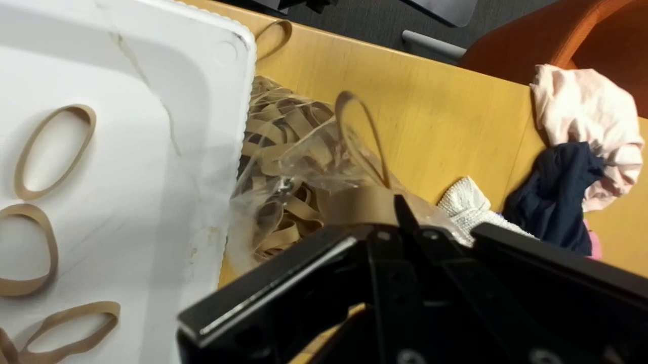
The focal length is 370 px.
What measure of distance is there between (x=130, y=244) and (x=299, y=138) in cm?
13.0

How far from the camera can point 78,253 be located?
0.214 meters

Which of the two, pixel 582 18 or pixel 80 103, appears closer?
pixel 80 103

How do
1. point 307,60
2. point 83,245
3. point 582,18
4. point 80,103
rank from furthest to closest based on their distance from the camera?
point 582,18 > point 307,60 > point 83,245 > point 80,103

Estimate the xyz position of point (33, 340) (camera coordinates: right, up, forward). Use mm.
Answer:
(-169, -93, 217)

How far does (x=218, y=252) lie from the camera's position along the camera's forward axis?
9.82 inches

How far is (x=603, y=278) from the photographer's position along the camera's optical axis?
9.9 centimetres

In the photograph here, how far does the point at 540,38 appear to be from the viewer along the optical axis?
823mm

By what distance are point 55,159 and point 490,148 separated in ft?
1.810

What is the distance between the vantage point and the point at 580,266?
0.348 ft

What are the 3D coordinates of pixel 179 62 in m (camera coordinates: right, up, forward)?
(-0.079, 0.065, 0.204)

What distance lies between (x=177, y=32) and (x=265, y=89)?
0.134 meters

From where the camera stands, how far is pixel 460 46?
4.755 feet

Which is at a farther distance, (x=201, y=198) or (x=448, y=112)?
(x=448, y=112)

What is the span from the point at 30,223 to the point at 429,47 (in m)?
1.342

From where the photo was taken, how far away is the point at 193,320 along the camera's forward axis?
0.088 m

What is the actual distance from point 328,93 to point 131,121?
256mm

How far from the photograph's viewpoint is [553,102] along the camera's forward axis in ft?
1.924

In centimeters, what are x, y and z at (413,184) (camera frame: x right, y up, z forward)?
(12.7, -0.4, 52.6)

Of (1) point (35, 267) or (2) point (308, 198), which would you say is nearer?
(1) point (35, 267)

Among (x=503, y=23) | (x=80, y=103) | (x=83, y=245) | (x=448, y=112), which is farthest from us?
(x=503, y=23)

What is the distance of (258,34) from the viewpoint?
0.370 m

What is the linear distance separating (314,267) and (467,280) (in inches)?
1.65
